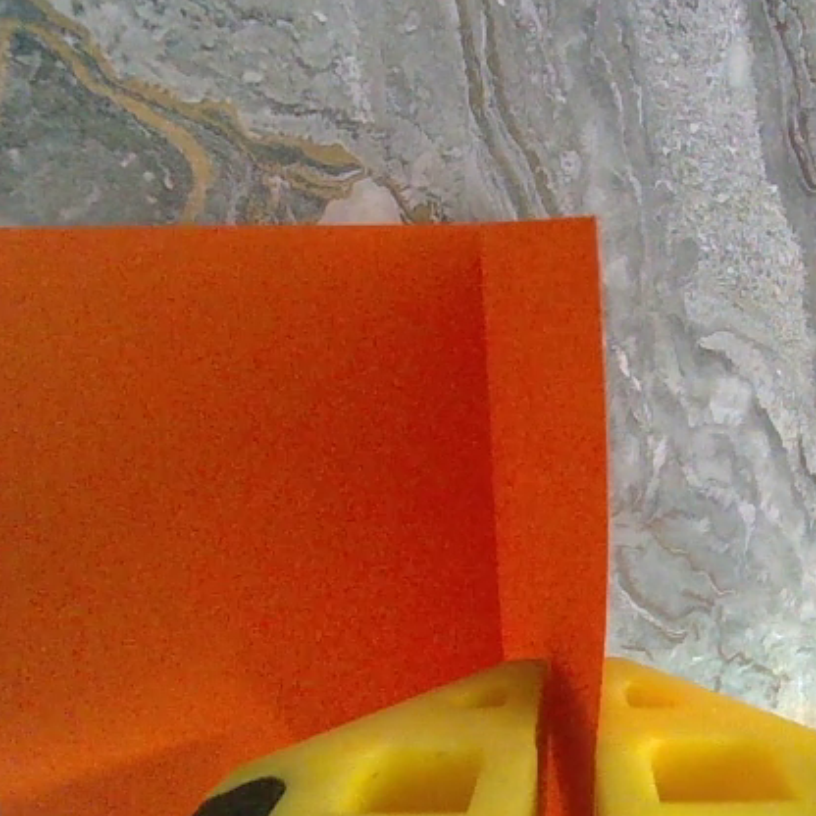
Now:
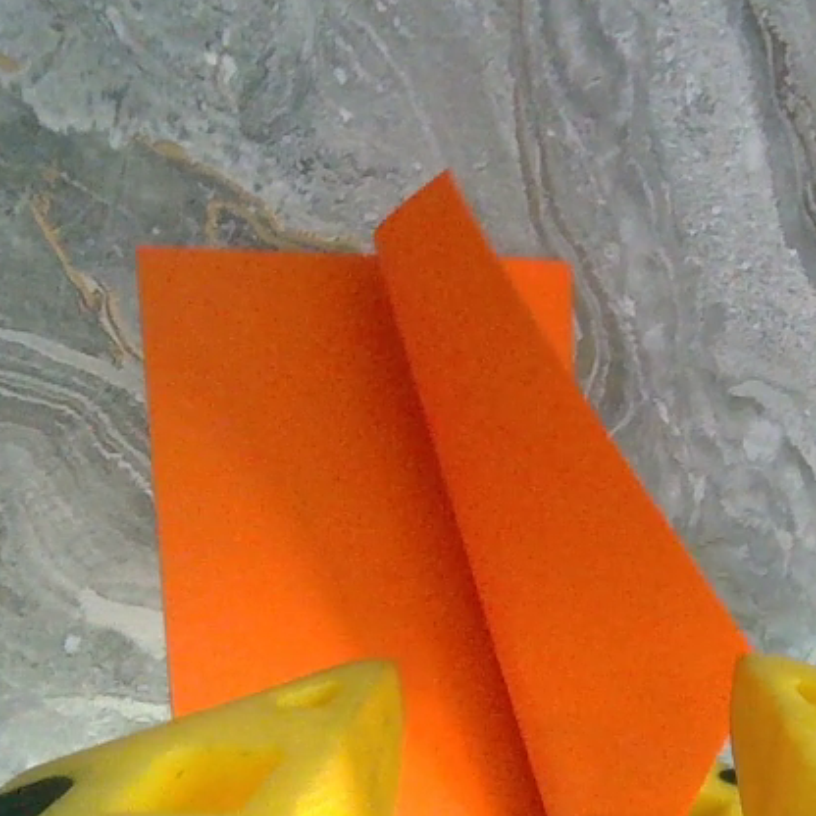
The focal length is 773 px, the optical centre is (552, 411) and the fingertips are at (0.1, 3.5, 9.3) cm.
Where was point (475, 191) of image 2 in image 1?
[401, 61]
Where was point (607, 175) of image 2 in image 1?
[568, 66]
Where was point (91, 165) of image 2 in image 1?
out of view
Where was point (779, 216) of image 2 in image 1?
[762, 144]
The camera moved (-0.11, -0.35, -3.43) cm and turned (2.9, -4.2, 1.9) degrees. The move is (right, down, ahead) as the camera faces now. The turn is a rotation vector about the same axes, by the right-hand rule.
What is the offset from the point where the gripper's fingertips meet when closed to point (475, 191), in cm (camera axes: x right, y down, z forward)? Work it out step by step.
In image 1: (401, 61)
Lens distortion: small
Without the rotation = (401, 61) rotated by (-2.9, 4.2, -1.9) degrees = (451, 115)
Shift in y = 115 - 191 = -76 px
Pixels from centre = 115 - 411 = -296 px
Depth = (focal length * move down - pixels from centre * move ahead) / shift = (773 * (-0.35) - (-296) * (-3.43)) / (-76) = (-270.55 - 1015.28) / (-76) = -1285.83 / (-76) = 16.9 cm
Right of the camera = (x - centre x) * depth / focal length = (475 - 552) * 16.9 / 773 = -1.7 cm
Down from the camera = (y - centre y) * depth / focal length = (191 - 411) * 16.9 / 773 = -4.8 cm
From the fingertips = (right, down, depth) - fingertips = (-1.7, -4.8, 16.9) - (0.1, 3.5, 9.3) = (-1.8, -8.3, 7.6) cm
Would the fingertips close on that exact spot? no
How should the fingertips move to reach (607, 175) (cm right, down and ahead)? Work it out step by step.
In image 1: (568, 66)
Lens distortion: small
Without the rotation = (568, 66) rotated by (-2.9, 4.2, -1.9) degrees = (613, 110)
Shift in y = 110 - 175 = -65 px
Pixels from centre = 110 - 411 = -301 px
Depth = (focal length * move down - pixels from centre * move ahead) / shift = (773 * (-0.35) - (-301) * (-3.43)) / (-65) = (-270.55 - 1032.43) / (-65) = -1302.98 / (-65) = 20.0 cm
Right of the camera = (x - centre x) * depth / focal length = (607 - 552) * 20.0 / 773 = 1.4 cm
Down from the camera = (y - centre y) * depth / focal length = (175 - 411) * 20.0 / 773 = -6.1 cm
From the fingertips = (right, down, depth) - fingertips = (1.4, -6.1, 20.0) - (0.1, 3.5, 9.3) = (1.3, -9.6, 10.7) cm
Would the fingertips close on that exact spot? no
